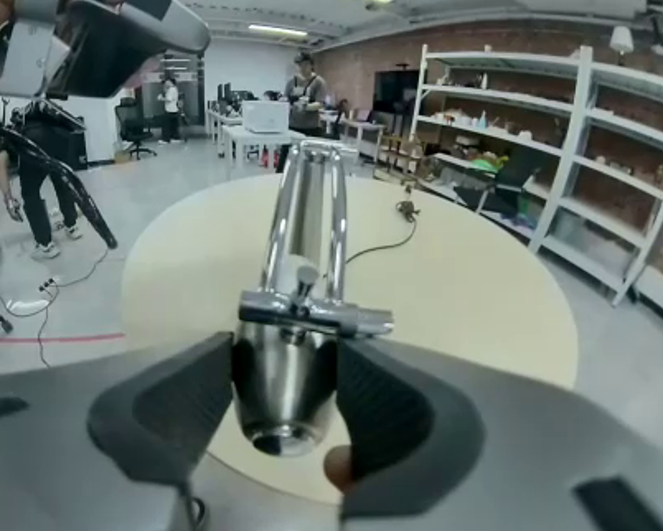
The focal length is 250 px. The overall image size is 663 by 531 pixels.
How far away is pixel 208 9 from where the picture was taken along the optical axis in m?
2.497

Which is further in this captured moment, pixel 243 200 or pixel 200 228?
pixel 243 200

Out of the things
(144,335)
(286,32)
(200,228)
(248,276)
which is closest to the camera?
(144,335)

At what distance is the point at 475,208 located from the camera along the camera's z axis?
1988mm

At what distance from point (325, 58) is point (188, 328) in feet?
22.499

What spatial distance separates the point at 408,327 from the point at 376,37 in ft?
17.545

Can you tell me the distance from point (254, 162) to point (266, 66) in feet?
8.485

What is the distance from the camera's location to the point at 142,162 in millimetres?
3039

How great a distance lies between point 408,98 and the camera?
125.43 inches

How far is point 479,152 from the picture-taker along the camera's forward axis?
2736 mm

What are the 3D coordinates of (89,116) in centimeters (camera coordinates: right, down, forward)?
(-368.7, -214.7, 223.3)

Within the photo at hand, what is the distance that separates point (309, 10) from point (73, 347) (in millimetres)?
5366

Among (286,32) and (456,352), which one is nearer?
(456,352)

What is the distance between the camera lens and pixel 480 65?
2.256 metres

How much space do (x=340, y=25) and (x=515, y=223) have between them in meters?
4.814

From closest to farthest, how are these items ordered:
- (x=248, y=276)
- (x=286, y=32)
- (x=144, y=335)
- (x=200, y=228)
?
(x=144, y=335), (x=248, y=276), (x=200, y=228), (x=286, y=32)

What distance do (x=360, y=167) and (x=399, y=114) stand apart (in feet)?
3.519

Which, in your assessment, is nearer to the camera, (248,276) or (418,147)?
(248,276)

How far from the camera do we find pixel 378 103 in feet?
11.990

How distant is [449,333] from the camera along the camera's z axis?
0.374 m

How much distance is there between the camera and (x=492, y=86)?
7.893 ft

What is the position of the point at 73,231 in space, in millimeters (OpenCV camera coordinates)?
(-2017, -159, 1323)

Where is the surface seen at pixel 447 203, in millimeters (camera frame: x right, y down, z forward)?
(414, -202, 838)
